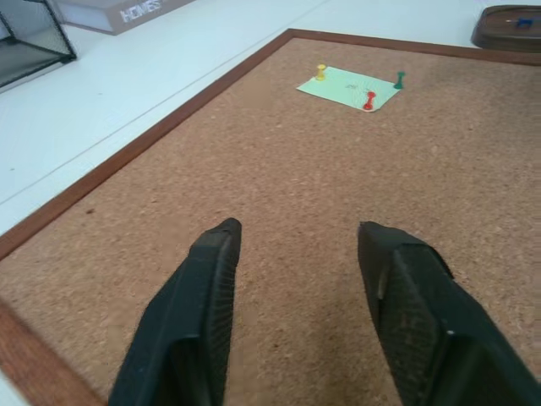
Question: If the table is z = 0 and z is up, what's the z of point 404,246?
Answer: 0.092 m

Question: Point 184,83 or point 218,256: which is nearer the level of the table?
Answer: point 184,83

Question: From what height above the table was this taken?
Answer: 0.158 m

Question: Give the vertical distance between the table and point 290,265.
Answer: 0.015 m

